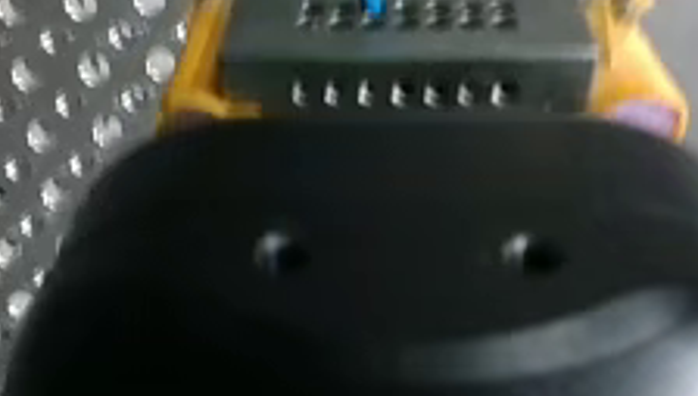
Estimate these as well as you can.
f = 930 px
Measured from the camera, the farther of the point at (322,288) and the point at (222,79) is the point at (222,79).
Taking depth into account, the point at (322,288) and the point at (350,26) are 2 in apart.
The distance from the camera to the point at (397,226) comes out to 3 in.
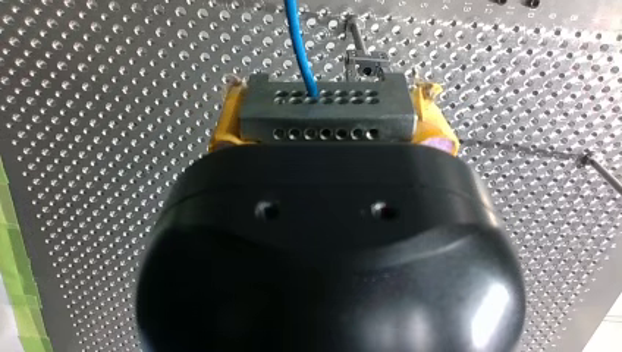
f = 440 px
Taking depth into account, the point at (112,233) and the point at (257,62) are 12 in apart.
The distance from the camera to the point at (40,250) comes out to 22 in.
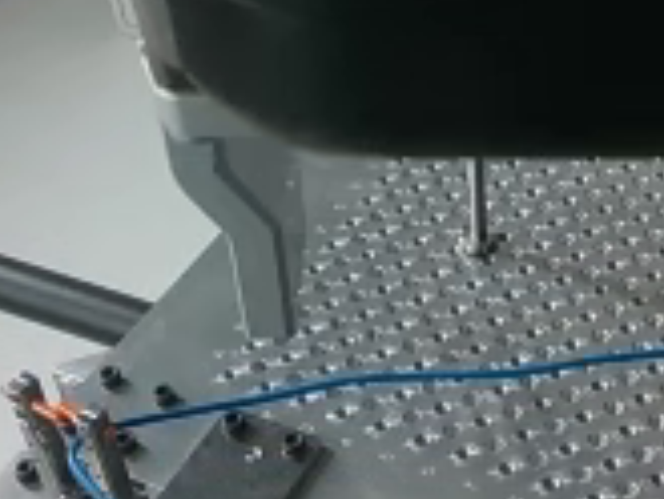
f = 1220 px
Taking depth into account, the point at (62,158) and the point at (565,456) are 60 in apart.
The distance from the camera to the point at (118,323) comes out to 26 in.
